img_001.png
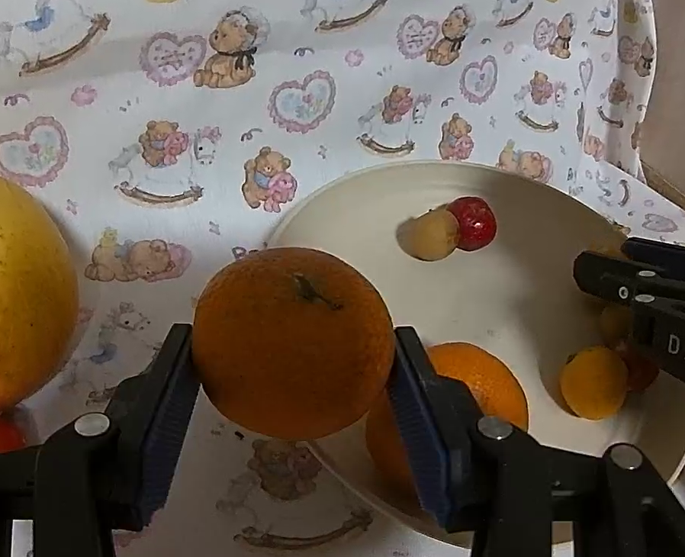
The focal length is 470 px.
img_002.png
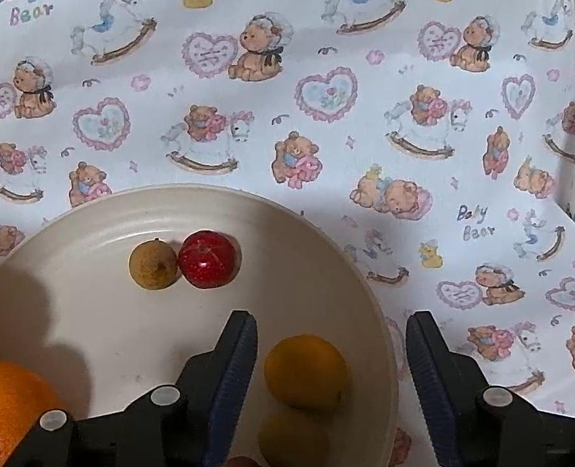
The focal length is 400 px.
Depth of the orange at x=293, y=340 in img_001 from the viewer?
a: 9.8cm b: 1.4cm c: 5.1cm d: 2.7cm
a
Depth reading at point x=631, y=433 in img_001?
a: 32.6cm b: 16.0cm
b
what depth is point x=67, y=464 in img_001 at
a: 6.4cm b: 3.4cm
a
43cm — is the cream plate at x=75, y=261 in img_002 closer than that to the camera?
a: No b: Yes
b
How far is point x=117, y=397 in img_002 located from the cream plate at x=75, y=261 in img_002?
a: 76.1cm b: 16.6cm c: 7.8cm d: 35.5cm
c
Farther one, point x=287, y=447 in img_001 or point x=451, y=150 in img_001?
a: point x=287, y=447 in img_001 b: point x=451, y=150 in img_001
b
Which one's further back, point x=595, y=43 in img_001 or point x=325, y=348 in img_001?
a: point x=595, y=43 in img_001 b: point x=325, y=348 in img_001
a
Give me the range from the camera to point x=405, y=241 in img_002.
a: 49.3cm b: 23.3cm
b
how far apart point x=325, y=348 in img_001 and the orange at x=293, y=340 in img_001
0.7cm.
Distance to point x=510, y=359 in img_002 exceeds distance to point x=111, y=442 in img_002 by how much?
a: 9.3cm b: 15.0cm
a
